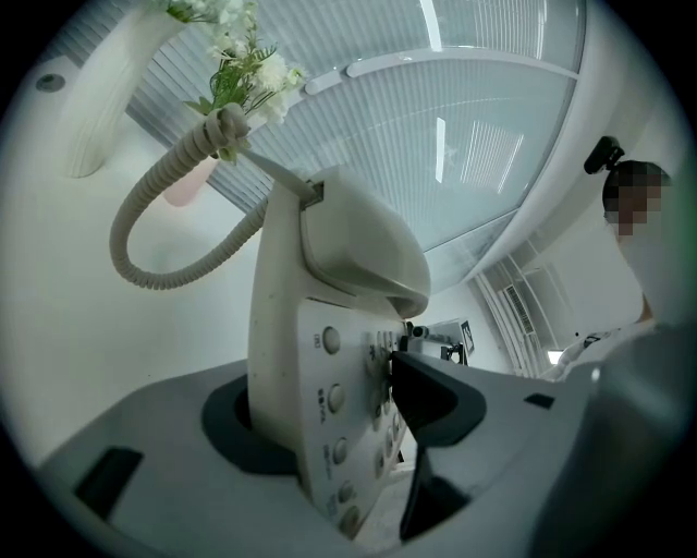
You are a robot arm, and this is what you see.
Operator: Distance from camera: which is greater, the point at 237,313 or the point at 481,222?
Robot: point at 481,222
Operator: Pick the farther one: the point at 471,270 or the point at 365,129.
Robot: point at 471,270
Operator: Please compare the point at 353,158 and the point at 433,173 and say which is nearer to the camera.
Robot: point at 353,158
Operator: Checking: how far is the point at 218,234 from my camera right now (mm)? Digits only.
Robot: 293
